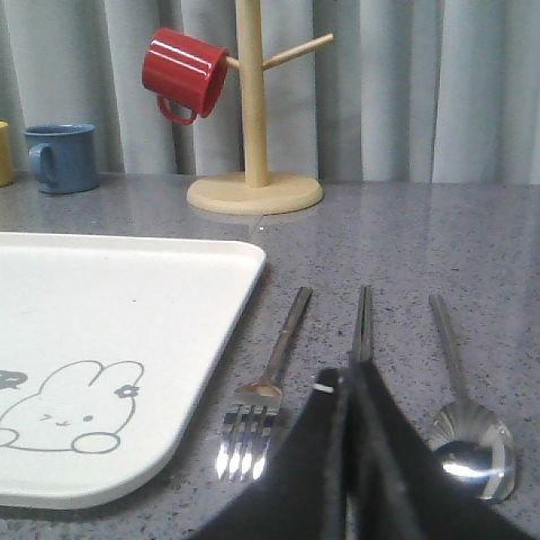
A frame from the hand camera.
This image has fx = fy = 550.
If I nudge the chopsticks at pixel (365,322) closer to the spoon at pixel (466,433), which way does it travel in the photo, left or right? Right
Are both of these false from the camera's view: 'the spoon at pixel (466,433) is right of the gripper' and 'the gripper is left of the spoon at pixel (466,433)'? No
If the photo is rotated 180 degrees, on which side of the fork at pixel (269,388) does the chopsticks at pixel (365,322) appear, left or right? Left
